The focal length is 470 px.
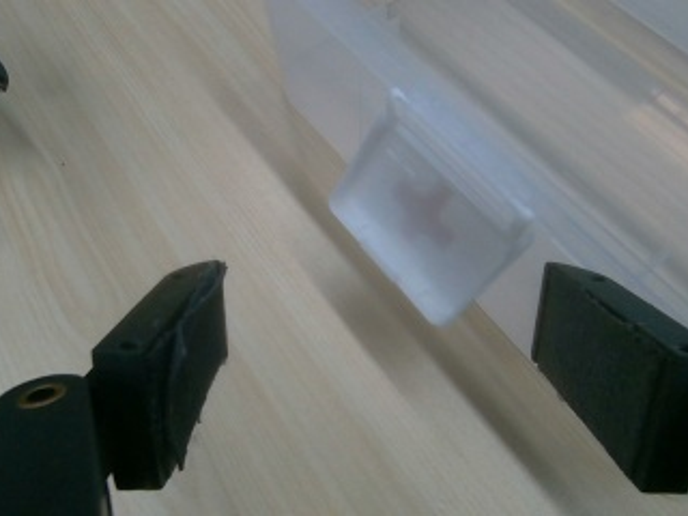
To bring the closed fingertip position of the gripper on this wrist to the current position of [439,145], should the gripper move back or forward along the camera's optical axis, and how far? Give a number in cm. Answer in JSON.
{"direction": "forward", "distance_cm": 3.5}

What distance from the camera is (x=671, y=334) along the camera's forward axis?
71mm

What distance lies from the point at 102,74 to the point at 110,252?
122 millimetres

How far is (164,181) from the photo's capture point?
0.841 feet

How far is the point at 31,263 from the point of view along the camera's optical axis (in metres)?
0.240

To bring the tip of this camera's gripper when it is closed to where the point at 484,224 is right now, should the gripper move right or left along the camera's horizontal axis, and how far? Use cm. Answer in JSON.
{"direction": "right", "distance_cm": 3.8}

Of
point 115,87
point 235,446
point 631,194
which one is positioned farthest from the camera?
point 115,87

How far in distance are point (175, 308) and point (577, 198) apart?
9.17 inches

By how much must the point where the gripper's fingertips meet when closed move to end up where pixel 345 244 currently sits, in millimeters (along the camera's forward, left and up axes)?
(128, 6, 16)

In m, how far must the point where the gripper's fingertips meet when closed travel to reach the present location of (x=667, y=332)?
0.059

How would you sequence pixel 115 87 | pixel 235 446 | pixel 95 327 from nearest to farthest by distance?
pixel 235 446 → pixel 95 327 → pixel 115 87

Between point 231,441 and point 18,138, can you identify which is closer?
point 231,441

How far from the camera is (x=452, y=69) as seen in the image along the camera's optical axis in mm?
282

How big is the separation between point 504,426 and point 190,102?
0.799 feet

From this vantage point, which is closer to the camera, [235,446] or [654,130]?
[235,446]

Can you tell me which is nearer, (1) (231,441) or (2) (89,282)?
(1) (231,441)

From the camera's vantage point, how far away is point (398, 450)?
20.3 cm

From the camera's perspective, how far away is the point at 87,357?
0.220 m

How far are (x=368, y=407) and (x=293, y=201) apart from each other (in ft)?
0.369

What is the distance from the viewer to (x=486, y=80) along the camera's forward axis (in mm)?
279

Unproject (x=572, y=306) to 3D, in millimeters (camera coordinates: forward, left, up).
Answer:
(89, -44, -9)

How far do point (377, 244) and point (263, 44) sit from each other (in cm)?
18.1

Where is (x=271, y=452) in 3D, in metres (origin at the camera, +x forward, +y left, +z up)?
(0.203, 0.031, -0.085)

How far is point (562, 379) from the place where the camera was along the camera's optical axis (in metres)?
0.093

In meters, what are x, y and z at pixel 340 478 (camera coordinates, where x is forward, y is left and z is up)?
(0.199, 0.001, -0.094)

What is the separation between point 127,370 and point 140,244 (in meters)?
0.194

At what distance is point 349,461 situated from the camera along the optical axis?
0.201 meters
